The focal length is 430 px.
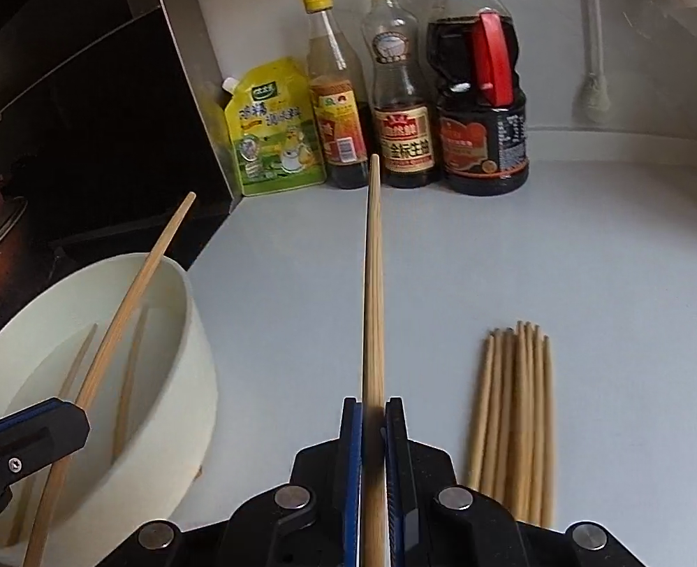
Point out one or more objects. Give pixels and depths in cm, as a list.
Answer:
- bowl [186, 328]: 25.0 cm
- white counter [612, 293]: 30.1 cm

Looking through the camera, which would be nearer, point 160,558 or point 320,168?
point 160,558

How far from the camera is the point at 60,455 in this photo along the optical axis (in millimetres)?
122

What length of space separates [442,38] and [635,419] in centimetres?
37.2

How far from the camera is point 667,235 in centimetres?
33.6

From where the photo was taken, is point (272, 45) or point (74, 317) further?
point (272, 45)

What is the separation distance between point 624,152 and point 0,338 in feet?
2.469

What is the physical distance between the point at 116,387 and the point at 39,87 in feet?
1.745

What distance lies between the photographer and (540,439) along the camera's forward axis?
221 millimetres

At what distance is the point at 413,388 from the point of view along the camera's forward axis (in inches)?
11.06

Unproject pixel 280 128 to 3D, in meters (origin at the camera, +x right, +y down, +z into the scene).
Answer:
(-0.092, -0.206, 0.543)

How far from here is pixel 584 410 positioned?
0.233m

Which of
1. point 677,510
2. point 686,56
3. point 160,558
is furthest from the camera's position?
point 686,56

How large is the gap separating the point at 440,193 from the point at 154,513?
421mm

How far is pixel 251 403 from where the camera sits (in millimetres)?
302

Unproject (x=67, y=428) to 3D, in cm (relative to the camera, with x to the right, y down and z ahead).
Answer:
(-10.6, 5.1, 12.9)

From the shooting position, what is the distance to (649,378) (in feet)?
0.767

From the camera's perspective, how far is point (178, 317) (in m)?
0.359
